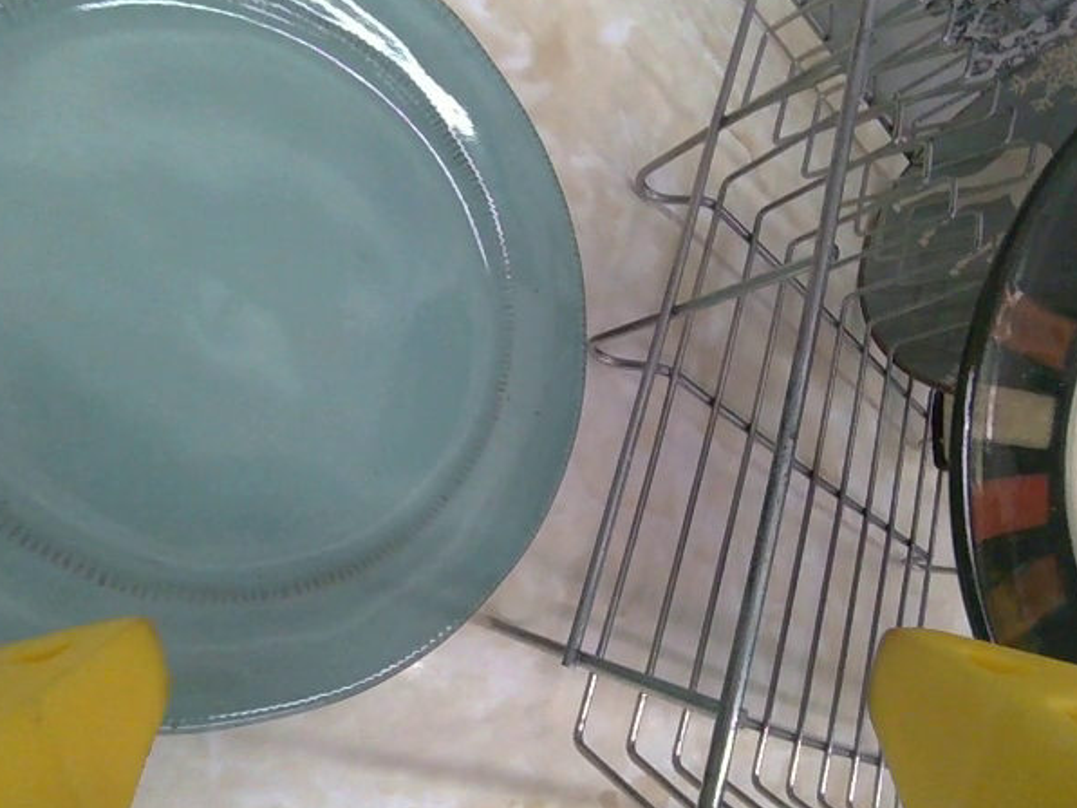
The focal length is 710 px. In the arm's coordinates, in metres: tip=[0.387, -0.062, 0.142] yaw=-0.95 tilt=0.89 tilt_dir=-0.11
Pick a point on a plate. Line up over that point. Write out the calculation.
Plate: pixel (264, 290)
Going straight down, the gripper lands at: (235, 586)
Gap right in the picture ≈ 0.006 m
Gap up in the picture ≈ 0.082 m
Picture right, in the arm's axes = (cos(yaw), sin(yaw)) = (cos(-0.95), sin(-0.95)) = (0.582, -0.813)
Picture up, in the arm's axes = (-sin(yaw), cos(yaw)) = (0.813, 0.582)
Move = gap right * picture right + gap up * picture up = 0.006 * (0.582, -0.813) + 0.082 * (0.813, 0.582) = (0.070, 0.043) m
Target = tip + move = (0.387, -0.062) + (0.070, 0.043) = (0.457, -0.019) m
Length of the move = sqrt(0.070^2 + 0.043^2) = 0.082 m
Already lined up (within 0.02 m)? 0.082 >= 0.02, so no
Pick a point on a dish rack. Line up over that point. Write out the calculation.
Dish rack: pixel (774, 525)
Going straight down, the gripper lands at: (235, 586)
Gap right in the picture ≈ 0.085 m
Gap up in the picture ≈ 0.017 m
Picture right, in the arm's axes = (cos(yaw), sin(yaw)) = (cos(-0.95), sin(-0.95)) = (0.582, -0.813)
Picture up, in the arm's axes = (-sin(yaw), cos(yaw)) = (0.813, 0.582)
Move = gap right * picture right + gap up * picture up = 0.085 * (0.582, -0.813) + 0.017 * (0.813, 0.582) = (0.063, -0.059) m
Target = tip + move = (0.387, -0.062) + (0.063, -0.059) = (0.450, -0.121) m
Length of the move = sqrt(0.063^2 + (-0.059)^2) = 0.086 m
Already lined up (within 0.02 m)? 0.086 >= 0.02, so no
